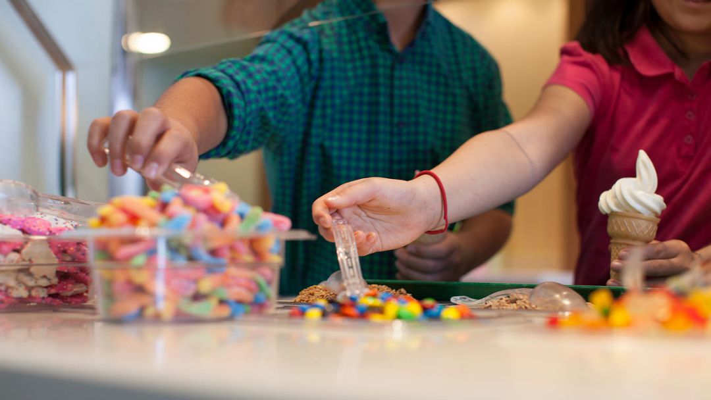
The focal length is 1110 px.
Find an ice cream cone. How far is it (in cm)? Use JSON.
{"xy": [629, 231], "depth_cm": 122.9}
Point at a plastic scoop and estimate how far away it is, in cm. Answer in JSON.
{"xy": [180, 177], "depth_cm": 107.5}
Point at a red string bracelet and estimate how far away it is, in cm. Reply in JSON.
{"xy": [444, 200], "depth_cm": 124.8}
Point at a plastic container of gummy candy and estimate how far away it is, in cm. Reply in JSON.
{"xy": [185, 256], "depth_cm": 88.4}
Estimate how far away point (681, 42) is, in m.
1.409
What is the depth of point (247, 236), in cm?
90.0
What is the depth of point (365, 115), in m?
1.660
